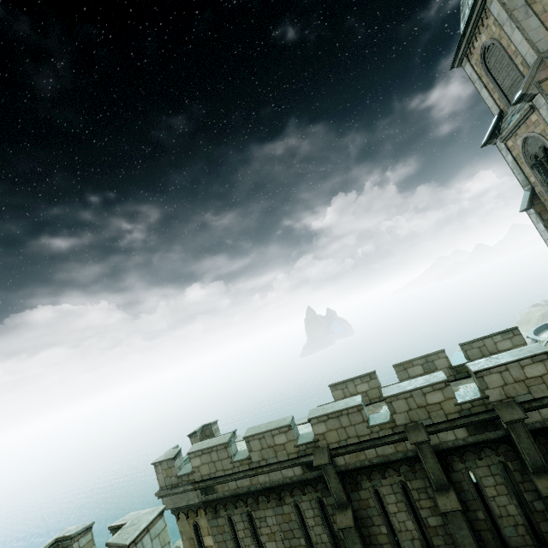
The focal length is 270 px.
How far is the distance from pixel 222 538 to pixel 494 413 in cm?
1192

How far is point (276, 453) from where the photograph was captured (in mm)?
11016

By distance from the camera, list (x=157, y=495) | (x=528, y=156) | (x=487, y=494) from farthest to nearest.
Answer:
(x=528, y=156), (x=157, y=495), (x=487, y=494)

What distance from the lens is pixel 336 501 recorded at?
1009 centimetres

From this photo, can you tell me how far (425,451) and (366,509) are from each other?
3218 millimetres

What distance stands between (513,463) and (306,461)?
22.1ft

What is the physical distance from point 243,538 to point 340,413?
698 cm

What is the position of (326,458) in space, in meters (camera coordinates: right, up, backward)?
(1.93, -6.75, -10.02)

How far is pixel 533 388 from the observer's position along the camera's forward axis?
8.52 metres

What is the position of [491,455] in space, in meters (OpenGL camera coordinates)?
(7.08, -5.94, -8.94)

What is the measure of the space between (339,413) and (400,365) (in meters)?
4.39

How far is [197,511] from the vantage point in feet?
40.1

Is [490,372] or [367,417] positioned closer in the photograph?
[490,372]

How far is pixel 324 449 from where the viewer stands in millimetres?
10336

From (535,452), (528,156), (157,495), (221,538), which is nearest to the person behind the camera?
(535,452)

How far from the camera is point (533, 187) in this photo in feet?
52.5

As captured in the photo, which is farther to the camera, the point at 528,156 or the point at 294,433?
the point at 528,156

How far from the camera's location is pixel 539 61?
12867mm

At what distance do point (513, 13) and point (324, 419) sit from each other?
21.0 meters

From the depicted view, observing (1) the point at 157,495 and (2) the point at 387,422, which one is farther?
(1) the point at 157,495

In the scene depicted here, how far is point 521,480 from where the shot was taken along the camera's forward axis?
863 centimetres

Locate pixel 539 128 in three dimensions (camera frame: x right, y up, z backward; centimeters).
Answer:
(1344, 741, -1390)

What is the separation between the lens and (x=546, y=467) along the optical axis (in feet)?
26.9
